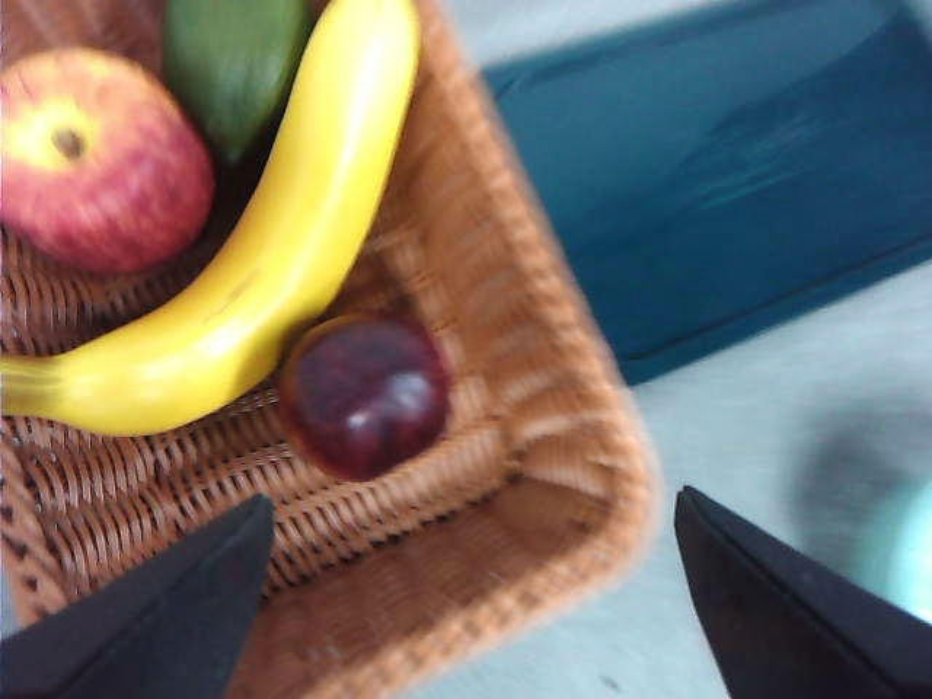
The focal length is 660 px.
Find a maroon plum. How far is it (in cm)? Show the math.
Pixel: (366, 398)
Opposite edges: (284, 430), (441, 357)
Apparent size = √((441 - 284)² + (430 - 357)²) = 173 px
True size ≈ 5.9 cm
Depth = focal length · true size / apparent size = 660 · 5.9 / 173 = 22.5 cm
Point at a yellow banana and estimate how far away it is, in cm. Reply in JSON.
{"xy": [278, 278], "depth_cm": 23.6}
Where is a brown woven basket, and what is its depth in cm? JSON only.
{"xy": [539, 439], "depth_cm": 26.0}
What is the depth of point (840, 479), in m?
0.31
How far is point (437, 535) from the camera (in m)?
0.26
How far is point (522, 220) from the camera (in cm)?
24.5
